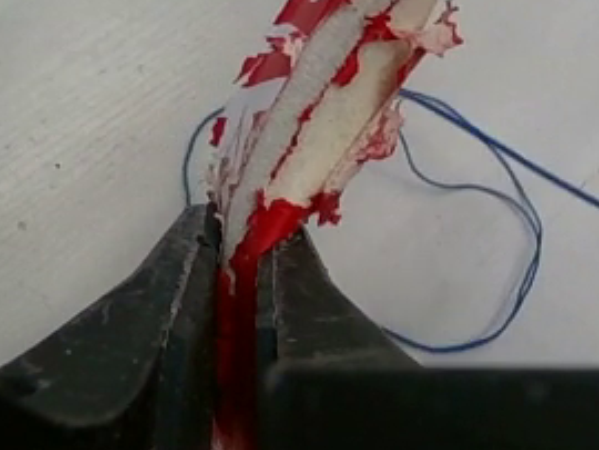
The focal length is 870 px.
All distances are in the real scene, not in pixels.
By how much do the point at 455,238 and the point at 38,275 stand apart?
0.165 meters

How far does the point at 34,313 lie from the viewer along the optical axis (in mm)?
300

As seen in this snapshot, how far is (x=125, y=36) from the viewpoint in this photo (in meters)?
0.320

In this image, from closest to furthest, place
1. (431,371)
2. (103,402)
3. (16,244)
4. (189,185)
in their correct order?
(431,371) → (103,402) → (16,244) → (189,185)

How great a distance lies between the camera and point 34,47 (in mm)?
308

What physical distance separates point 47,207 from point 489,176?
7.12 inches

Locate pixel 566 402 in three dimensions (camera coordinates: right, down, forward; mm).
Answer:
(10, 7, 34)

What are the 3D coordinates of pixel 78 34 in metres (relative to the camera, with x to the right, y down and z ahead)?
(-0.081, -0.070, 0.314)

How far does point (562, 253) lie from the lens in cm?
37.8

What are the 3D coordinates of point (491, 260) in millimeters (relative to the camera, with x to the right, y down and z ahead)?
(79, 14, 365)

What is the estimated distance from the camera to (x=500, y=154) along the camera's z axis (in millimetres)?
372

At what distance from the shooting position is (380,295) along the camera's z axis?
34.6 centimetres

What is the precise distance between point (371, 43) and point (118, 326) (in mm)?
54

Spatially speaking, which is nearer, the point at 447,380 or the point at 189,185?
the point at 447,380

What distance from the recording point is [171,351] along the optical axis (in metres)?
0.087

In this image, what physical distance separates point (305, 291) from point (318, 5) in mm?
44

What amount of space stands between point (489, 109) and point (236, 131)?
0.259 m

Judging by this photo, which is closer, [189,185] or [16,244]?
[16,244]

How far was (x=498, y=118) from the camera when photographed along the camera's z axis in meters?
0.374

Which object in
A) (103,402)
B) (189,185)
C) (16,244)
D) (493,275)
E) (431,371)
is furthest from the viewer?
(493,275)

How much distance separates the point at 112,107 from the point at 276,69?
20.1 cm

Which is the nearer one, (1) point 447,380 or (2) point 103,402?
(1) point 447,380

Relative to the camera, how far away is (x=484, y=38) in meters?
0.376
